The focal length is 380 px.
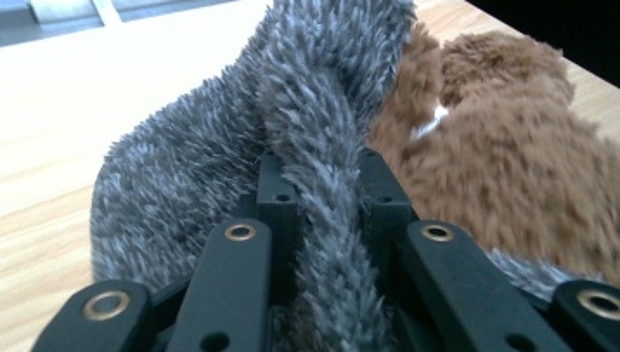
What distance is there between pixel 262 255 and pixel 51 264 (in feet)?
0.686

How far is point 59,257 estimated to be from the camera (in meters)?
0.218

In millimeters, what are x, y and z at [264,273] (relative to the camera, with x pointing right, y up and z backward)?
(-8, -17, -64)

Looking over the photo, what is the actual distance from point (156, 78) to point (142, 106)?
40mm

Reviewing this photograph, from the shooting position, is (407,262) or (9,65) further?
(9,65)

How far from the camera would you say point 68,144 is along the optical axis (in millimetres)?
275

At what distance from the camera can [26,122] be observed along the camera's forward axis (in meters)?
0.285

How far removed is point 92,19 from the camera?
60.18 inches

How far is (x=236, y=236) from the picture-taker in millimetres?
77

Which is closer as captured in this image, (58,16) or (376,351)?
(376,351)

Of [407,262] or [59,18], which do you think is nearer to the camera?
[407,262]

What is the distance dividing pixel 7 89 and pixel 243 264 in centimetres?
35.3

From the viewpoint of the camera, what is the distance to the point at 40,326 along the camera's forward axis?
0.192 metres

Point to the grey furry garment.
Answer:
(274, 130)

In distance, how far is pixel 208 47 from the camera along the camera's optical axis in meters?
0.382

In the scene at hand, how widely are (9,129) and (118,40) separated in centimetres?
14.2

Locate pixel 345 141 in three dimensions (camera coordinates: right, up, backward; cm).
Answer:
(0.9, 0.9, -9.5)

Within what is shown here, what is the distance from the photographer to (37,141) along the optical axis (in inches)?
10.77
